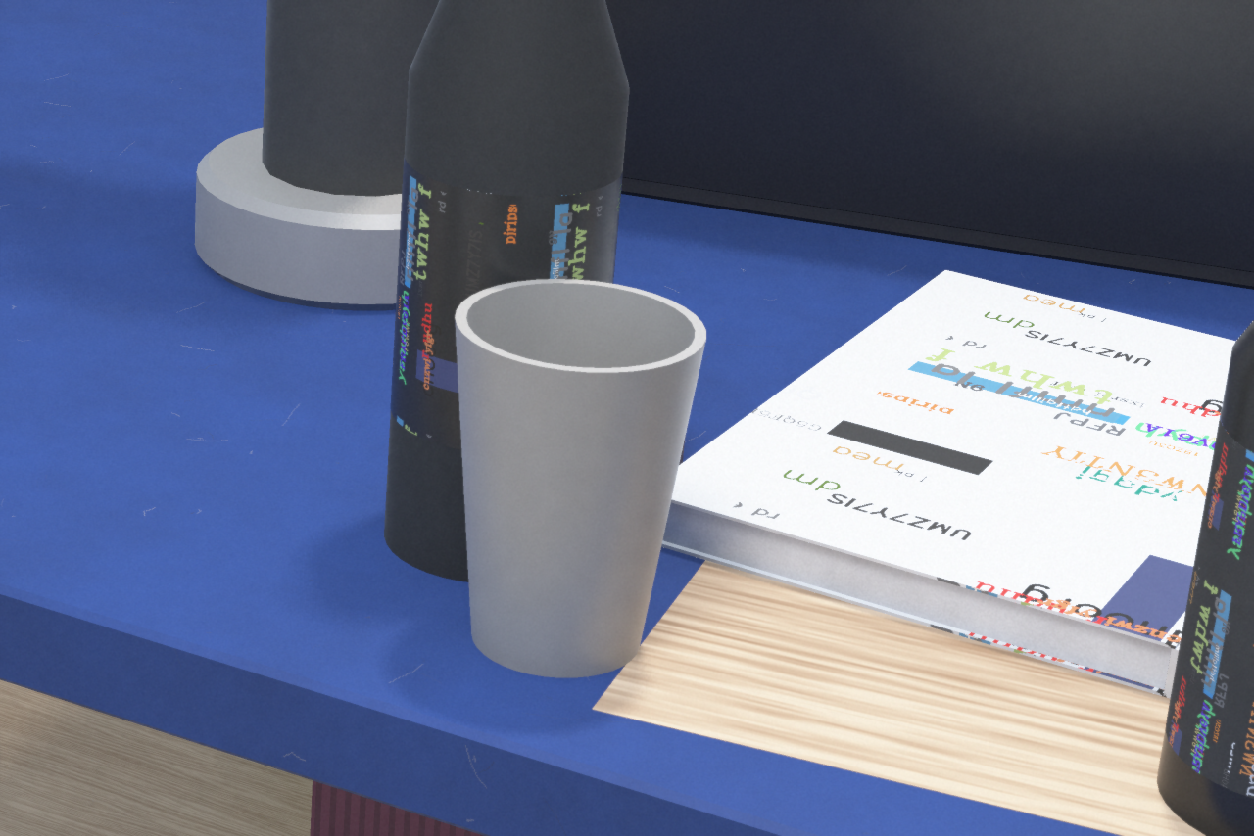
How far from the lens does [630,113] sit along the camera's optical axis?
1112 mm

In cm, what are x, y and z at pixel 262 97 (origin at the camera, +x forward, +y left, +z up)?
(121.3, 15.2, 13.4)

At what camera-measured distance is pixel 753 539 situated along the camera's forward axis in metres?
0.831

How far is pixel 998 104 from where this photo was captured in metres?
1.072

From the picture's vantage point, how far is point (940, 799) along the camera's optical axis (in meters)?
0.724

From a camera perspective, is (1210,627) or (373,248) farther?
(373,248)

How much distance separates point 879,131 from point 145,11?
0.394 metres

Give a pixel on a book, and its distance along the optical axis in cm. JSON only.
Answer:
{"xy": [982, 476], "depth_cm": 87.1}

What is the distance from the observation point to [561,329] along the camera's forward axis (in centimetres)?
78.1

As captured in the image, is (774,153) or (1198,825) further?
(774,153)

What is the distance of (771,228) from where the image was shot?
3.648 feet

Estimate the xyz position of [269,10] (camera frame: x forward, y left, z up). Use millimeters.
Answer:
(1000, 123, 140)

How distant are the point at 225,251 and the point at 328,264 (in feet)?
0.135

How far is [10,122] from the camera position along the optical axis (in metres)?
1.155

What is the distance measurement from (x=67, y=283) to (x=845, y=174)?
299 millimetres

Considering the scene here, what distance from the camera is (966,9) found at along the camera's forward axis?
1.052 meters

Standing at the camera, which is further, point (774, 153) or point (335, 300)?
point (774, 153)

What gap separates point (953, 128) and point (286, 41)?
25.6 cm
